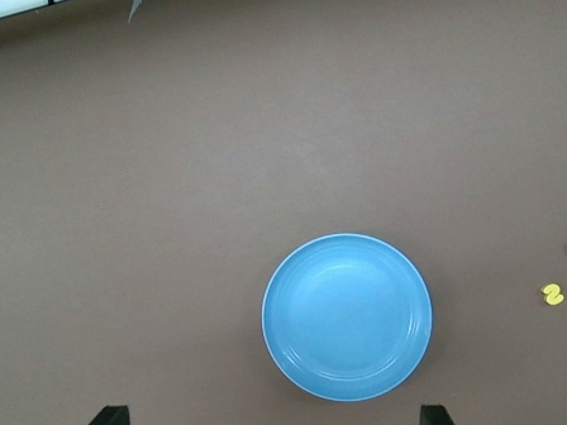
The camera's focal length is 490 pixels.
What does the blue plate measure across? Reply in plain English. 19.6 cm
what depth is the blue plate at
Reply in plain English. Estimated at 58.8 cm.
